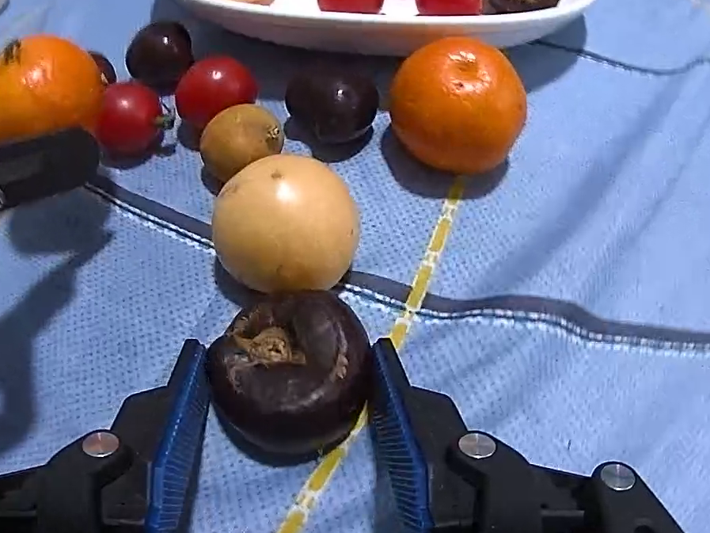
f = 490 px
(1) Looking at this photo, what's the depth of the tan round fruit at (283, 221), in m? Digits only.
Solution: 0.121
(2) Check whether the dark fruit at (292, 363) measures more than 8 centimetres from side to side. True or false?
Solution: false
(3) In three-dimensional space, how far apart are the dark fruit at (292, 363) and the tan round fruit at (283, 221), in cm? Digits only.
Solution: 3.5
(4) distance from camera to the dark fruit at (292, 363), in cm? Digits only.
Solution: 11.0
